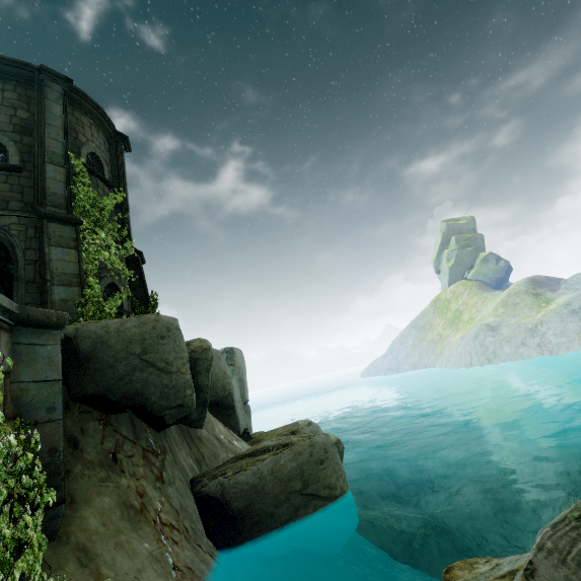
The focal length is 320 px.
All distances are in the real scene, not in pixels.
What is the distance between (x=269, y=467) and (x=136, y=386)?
3.53 metres

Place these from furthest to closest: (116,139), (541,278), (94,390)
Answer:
(541,278) > (116,139) > (94,390)

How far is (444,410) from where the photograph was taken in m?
33.4

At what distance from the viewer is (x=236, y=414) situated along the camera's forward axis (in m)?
14.1

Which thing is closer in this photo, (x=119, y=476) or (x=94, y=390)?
(x=119, y=476)

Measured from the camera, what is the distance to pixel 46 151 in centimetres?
997

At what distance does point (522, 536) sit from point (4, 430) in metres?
24.2

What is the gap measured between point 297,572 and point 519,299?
38784mm

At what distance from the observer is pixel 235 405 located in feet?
46.6

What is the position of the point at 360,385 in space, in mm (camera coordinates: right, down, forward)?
(12555, 17044, 58525)

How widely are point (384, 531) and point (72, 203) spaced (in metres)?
20.4

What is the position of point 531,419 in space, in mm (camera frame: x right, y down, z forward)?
(16673, 8880, 22593)

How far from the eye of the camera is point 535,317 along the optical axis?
31.7m

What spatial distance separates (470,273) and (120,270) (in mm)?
58319

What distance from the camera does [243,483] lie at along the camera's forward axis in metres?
7.15

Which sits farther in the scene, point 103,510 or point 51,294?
point 51,294

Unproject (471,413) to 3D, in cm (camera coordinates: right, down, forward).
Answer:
(1608, 1085, 2897)

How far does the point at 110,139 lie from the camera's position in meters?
13.7

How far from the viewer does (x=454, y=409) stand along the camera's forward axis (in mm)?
31422

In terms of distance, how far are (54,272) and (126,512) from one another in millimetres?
6222

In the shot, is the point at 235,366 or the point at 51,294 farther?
the point at 235,366

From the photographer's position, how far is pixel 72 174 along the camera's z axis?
10.9 metres

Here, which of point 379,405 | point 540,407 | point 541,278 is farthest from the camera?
point 379,405
